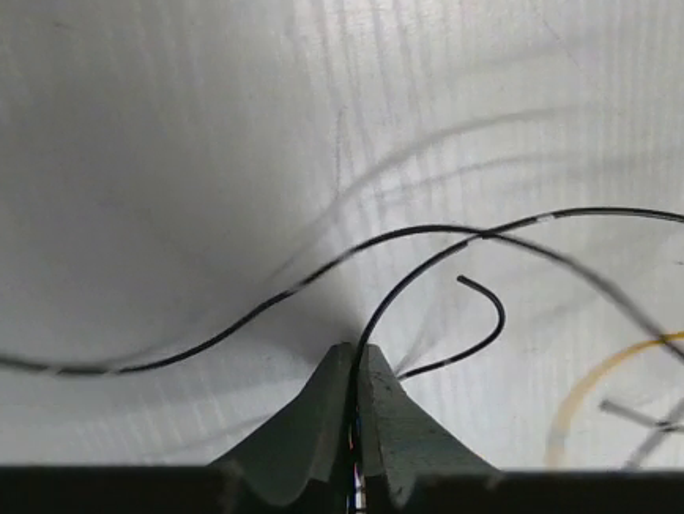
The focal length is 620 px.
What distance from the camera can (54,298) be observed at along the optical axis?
12.5 centimetres

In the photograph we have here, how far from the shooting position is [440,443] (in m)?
0.08

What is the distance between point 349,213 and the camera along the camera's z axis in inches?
5.19

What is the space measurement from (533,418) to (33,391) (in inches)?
5.14

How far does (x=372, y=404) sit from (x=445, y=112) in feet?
0.20

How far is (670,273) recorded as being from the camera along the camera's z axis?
161 millimetres

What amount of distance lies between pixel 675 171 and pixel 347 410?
0.332ft

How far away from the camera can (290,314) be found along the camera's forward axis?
14.0cm

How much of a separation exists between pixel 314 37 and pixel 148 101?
3.2 cm

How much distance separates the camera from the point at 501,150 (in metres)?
0.13

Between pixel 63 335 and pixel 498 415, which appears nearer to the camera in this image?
pixel 63 335

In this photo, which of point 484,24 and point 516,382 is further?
point 516,382

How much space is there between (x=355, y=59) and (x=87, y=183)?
0.183 ft

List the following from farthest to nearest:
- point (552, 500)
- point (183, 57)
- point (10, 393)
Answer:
point (10, 393) → point (183, 57) → point (552, 500)

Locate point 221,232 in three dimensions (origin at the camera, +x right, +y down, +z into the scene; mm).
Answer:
(-26, -5, 127)

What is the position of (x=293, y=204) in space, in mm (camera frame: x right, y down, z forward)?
(-11, -11, 128)

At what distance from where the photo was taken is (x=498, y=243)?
14.4cm

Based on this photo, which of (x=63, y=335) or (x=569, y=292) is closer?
(x=63, y=335)

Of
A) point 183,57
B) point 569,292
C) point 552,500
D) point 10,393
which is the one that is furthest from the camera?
point 569,292

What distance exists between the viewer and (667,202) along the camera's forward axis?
15.0 centimetres

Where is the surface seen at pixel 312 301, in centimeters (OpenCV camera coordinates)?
(-0.8, 1.0, 14.0)

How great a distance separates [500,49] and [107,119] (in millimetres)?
76

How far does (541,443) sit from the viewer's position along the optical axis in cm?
18.0
